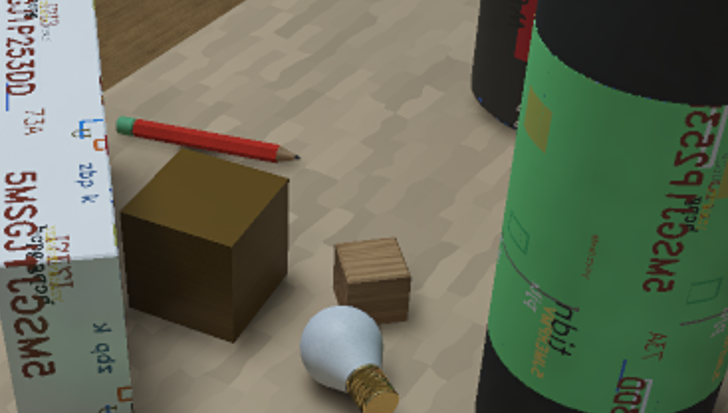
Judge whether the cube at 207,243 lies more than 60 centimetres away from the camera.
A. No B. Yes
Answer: A.
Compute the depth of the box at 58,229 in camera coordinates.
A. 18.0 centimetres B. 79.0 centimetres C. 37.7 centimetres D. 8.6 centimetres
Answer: C.
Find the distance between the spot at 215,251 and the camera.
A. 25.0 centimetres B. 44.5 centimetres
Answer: B.
